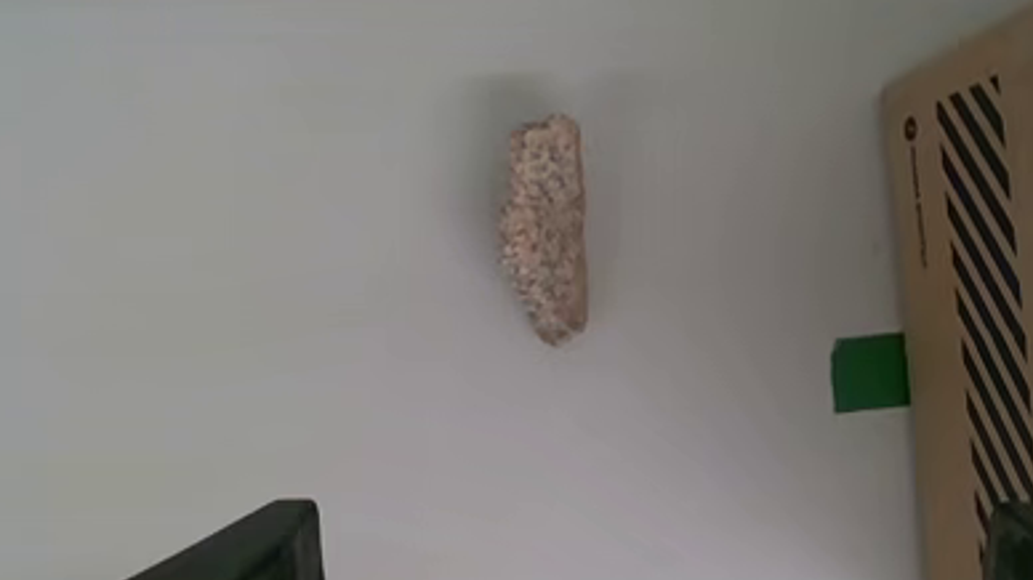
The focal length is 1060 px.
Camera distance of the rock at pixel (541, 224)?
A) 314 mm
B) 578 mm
A
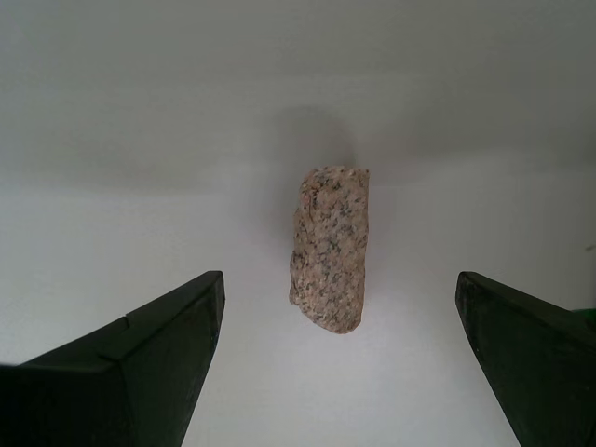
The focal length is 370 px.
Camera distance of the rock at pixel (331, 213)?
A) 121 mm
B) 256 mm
A
